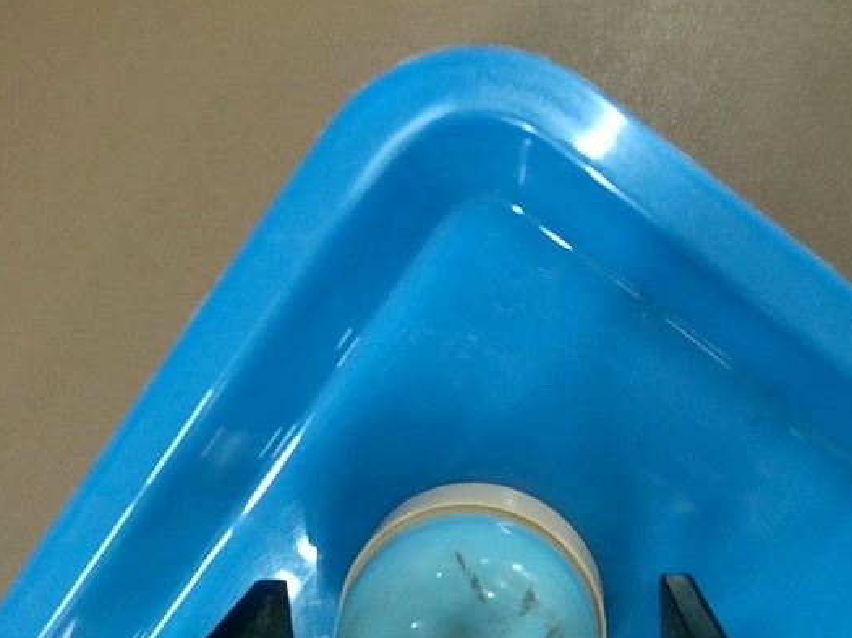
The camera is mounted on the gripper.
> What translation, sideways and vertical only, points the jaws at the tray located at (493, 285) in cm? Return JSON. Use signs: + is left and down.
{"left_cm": -0.5, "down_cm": -7.9}
